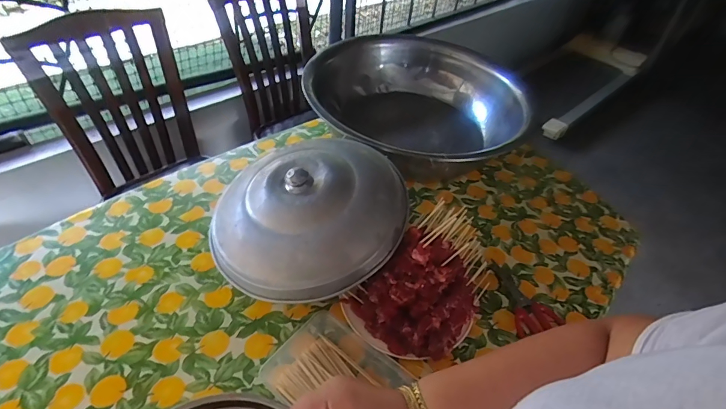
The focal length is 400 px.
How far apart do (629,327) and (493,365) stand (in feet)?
0.435

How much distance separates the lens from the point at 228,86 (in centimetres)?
170.5

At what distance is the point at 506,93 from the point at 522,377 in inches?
38.66

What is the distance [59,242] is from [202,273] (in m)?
0.299

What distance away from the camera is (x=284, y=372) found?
641mm

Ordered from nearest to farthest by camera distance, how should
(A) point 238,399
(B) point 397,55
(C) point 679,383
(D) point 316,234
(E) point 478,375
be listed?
(C) point 679,383
(E) point 478,375
(A) point 238,399
(D) point 316,234
(B) point 397,55

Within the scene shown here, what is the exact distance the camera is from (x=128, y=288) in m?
0.730

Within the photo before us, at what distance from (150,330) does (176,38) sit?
119.7cm

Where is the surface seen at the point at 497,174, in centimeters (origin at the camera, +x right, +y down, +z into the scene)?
(37.3, -8.4, 110.7)

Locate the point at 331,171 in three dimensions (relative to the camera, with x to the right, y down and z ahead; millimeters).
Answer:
(-55, -59, 700)

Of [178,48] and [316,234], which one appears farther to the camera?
[178,48]

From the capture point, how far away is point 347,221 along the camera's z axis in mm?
639

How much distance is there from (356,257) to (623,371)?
1.473 ft

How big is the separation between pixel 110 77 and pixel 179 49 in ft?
1.223

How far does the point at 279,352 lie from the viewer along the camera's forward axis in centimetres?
64.9

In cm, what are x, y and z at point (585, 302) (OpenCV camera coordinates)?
(46.0, 20.3, 82.3)

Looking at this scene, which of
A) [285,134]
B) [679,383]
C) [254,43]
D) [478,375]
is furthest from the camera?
[254,43]

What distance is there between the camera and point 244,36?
4.805 ft

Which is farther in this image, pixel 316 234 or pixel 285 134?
pixel 285 134

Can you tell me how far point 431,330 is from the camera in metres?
0.660

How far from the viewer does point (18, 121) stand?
51.35 inches

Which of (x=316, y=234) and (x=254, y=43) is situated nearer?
(x=316, y=234)

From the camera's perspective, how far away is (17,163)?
1217mm
